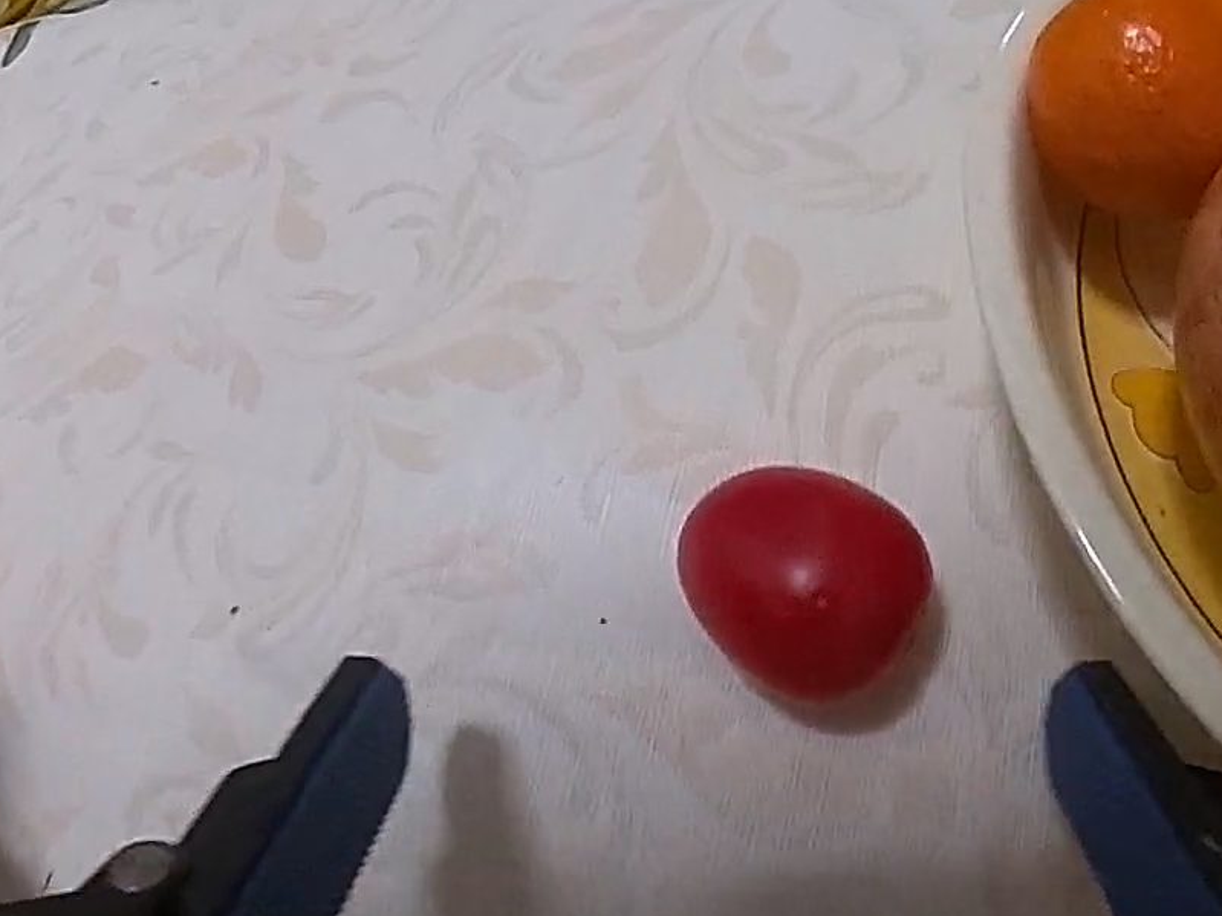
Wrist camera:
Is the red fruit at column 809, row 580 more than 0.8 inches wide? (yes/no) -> Yes
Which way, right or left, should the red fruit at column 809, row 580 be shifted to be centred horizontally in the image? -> Left
